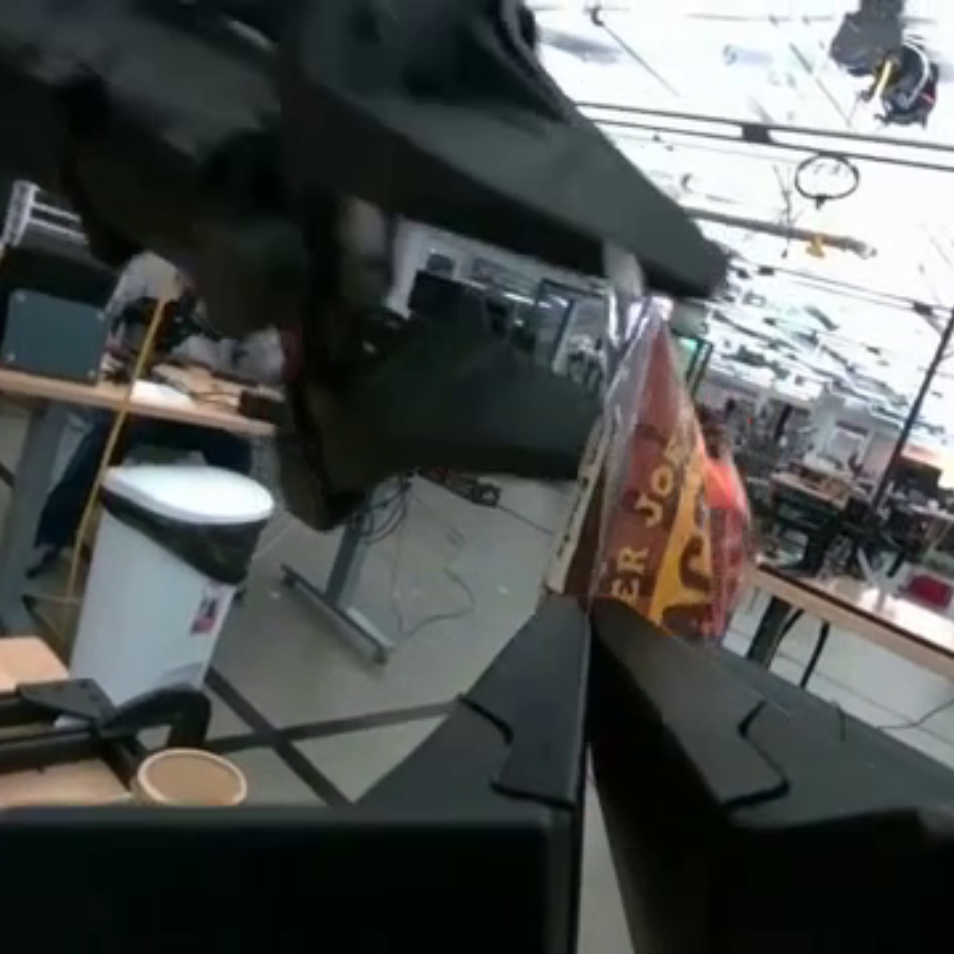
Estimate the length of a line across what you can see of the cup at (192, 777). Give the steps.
Physical size ≈ 5.9 cm
Endpoints: (133, 777), (245, 777)
Size in pixels = 245 − 133 = 112 px
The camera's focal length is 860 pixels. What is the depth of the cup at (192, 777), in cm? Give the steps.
Distance = focal length × physical size / size in pixels = 860 × 5.9 / 112 = 45.3 cm
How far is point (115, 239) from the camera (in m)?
0.197
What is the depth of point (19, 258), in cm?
194.4
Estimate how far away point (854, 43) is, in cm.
423.0
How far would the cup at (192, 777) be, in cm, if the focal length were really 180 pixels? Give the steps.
Distance = focal length × physical size / size in pixels = 180 × 5.9 / 112 = 9.5 cm
